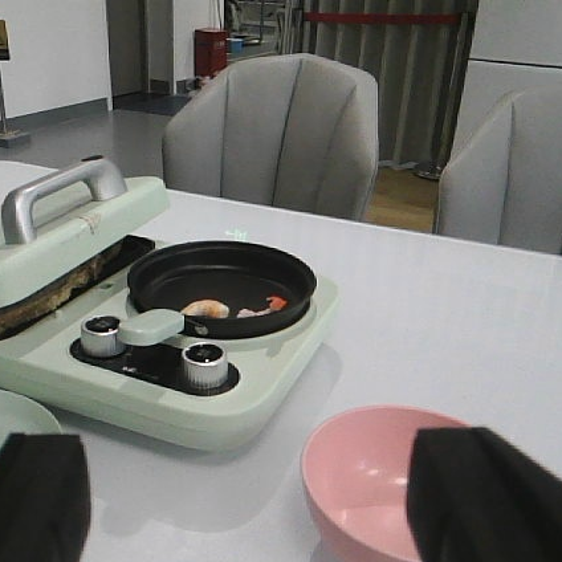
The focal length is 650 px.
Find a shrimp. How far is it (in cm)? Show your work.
Pixel: (207, 308)
Opposite edges: (183, 308), (228, 308)
Size in pixels = 228 − 183 = 45 px
Real size ≈ 3.9 cm
Depth = focal length × real size / size in pixels = 650 × 3.9 / 45 = 56.3 cm
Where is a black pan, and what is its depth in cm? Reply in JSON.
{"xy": [233, 272], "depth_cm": 63.2}
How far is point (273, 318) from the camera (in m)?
0.513
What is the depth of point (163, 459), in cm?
47.1
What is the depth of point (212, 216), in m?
0.950
